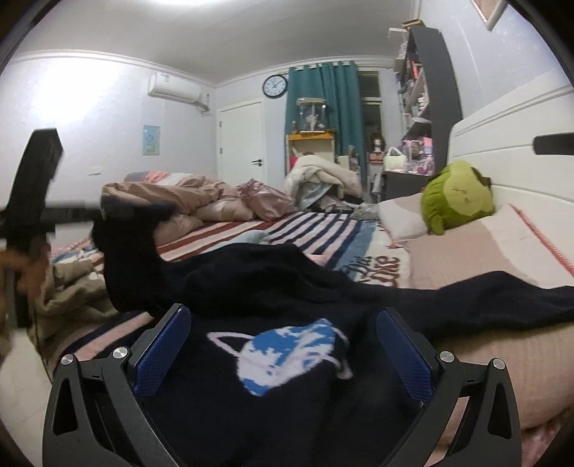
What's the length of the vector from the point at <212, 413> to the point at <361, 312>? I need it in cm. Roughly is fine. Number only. 26
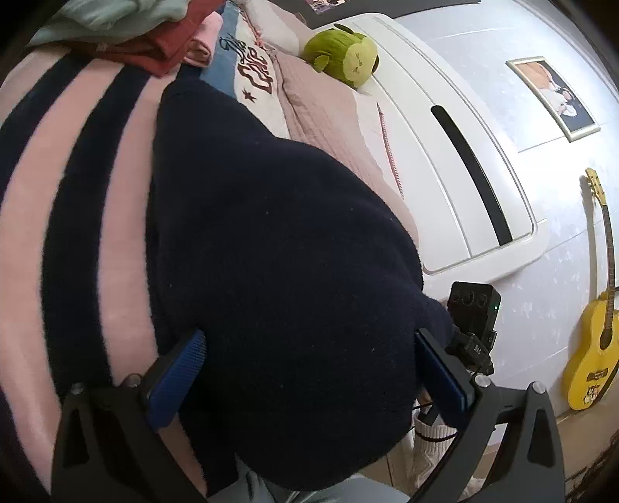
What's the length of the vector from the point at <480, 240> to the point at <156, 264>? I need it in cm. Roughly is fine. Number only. 75
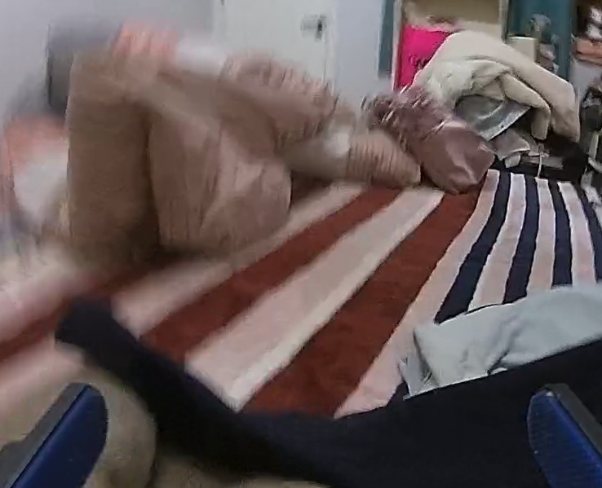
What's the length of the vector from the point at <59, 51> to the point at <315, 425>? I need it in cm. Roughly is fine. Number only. 105
